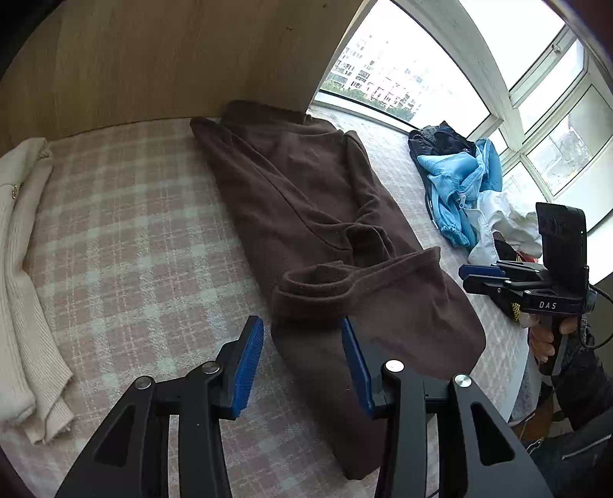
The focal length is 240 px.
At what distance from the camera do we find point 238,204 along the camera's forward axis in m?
0.208

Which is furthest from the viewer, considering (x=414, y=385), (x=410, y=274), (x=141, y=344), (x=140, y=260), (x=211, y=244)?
(x=410, y=274)

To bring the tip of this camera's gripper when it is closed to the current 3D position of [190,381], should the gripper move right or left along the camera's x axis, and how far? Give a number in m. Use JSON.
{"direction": "left", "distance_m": 0.037}

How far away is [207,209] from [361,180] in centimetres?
19.9

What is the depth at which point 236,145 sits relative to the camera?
244 mm

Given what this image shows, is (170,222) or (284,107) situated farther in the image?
(284,107)

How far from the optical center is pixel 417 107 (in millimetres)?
559

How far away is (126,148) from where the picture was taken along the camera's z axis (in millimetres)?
195

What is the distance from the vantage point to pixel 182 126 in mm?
241

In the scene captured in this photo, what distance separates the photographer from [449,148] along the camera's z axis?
485mm

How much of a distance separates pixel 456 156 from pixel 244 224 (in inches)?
20.02

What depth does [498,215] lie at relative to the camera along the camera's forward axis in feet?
1.233

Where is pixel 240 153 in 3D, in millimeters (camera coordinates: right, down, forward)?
(-70, -118, 237)

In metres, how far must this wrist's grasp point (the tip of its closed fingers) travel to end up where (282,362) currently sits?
0.067

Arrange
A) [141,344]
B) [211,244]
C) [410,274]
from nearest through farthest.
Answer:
[141,344]
[211,244]
[410,274]

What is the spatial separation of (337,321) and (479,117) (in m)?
1.120

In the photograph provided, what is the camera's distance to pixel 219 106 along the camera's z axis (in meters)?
0.256

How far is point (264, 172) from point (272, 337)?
16.8 cm

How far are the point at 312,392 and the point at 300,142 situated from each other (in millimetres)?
300

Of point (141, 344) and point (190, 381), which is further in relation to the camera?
point (141, 344)

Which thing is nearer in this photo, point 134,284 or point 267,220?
point 134,284

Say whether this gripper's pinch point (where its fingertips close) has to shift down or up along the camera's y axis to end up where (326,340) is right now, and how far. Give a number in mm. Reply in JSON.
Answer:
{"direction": "down", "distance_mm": 23}

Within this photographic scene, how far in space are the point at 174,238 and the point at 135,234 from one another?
0.038 metres

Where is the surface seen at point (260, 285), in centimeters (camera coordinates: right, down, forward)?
(-3.6, 2.1, 19.2)

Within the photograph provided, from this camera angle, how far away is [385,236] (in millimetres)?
243

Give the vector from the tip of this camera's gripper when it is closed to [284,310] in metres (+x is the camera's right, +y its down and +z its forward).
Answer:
(-0.013, 0.000, 0.031)

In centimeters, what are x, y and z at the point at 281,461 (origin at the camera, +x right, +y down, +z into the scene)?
(-1.7, 15.7, 13.3)
